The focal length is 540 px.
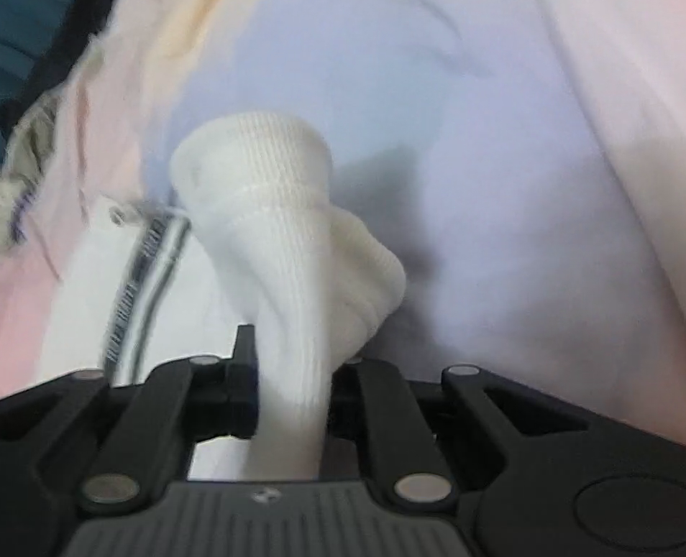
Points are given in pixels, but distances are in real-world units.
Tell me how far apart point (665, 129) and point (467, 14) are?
0.082 meters

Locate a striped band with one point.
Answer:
(131, 287)

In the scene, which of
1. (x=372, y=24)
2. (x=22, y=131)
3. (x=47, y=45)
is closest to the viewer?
(x=372, y=24)

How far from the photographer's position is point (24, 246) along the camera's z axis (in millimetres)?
425

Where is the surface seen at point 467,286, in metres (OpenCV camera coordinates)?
(0.033, 0.003, 0.139)

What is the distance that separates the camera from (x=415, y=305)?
0.149 meters

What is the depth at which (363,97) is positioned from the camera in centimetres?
18.2

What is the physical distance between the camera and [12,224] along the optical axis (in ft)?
2.748

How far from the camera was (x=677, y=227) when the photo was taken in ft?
0.319

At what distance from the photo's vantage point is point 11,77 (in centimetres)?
121.4

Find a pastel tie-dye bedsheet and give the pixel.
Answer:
(548, 86)

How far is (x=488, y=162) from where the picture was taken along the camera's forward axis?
0.142 metres

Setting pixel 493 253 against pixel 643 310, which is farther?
pixel 493 253

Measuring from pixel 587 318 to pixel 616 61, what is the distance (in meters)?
0.061

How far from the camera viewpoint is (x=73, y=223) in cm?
34.4

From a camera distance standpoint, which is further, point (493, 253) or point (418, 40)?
point (418, 40)

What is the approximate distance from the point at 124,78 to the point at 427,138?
29.5 centimetres

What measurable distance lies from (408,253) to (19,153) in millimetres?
975

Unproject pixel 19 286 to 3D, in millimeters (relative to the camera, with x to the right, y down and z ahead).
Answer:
(-273, 13, 395)
